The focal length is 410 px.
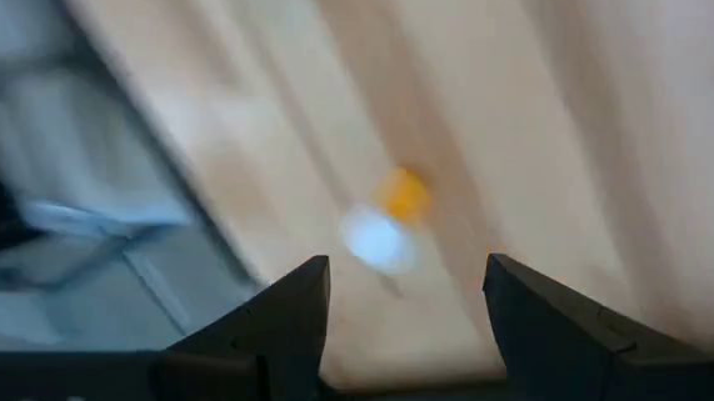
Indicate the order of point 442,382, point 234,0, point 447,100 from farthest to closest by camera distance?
point 442,382
point 234,0
point 447,100

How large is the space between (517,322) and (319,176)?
185 millimetres

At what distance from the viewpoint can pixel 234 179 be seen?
287 millimetres

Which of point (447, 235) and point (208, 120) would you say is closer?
point (447, 235)

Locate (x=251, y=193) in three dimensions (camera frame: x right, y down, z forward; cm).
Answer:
(-7.3, -0.5, 28.5)

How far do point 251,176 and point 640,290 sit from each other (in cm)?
24.1

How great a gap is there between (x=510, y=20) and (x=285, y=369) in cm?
17.2

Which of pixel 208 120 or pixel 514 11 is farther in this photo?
pixel 208 120

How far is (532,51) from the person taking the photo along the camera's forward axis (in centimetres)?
17.8

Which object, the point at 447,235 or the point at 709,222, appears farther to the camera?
the point at 447,235

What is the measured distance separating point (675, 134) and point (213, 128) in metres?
0.258

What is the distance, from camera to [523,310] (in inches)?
3.22

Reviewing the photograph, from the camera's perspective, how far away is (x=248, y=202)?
0.291m

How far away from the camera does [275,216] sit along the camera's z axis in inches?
11.27

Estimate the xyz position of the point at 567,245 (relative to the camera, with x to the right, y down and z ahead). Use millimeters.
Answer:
(111, 24, 209)

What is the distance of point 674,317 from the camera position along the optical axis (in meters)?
0.201

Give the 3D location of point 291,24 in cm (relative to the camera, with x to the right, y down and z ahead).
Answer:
(-3.5, -9.5, 21.9)

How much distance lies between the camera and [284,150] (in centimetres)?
25.8

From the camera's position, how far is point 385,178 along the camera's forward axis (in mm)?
236

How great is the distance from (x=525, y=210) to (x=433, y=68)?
88 millimetres

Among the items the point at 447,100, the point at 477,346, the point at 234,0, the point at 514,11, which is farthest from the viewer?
the point at 477,346

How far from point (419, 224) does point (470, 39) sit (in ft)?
0.348

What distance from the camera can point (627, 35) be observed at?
161mm
